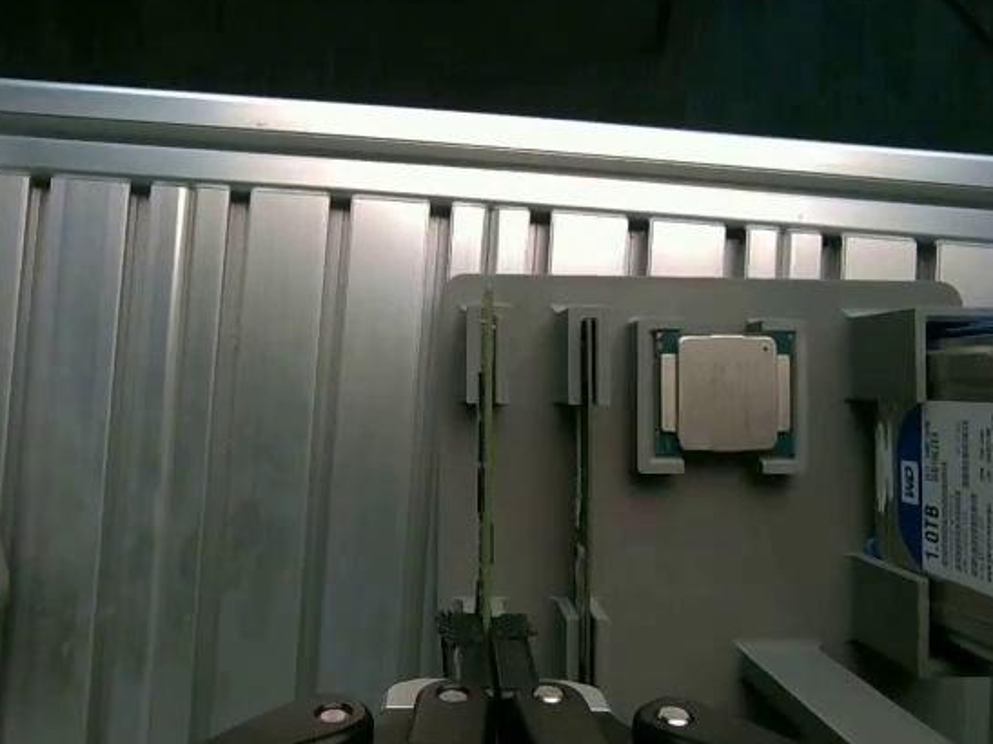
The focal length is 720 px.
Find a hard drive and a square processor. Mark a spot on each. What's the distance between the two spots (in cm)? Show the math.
Hard drive: at (968, 496), depth ≈ 22.3 cm
Square processor: at (727, 392), depth ≈ 26.2 cm
Difference across the image ≈ 6.9 cm
Depth difference = 26.2 - 22.3 = 3.9 cm
Distance = √(difference across the image² + depth difference²) = √(6.9² + 3.9²) = 7.9 cm
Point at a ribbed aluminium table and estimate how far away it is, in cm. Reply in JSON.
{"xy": [200, 463], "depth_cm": 28.0}
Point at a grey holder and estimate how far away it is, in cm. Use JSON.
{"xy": [723, 570], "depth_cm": 27.2}
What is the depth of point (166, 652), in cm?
27.6
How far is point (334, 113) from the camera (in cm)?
28.4
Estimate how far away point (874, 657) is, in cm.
27.3
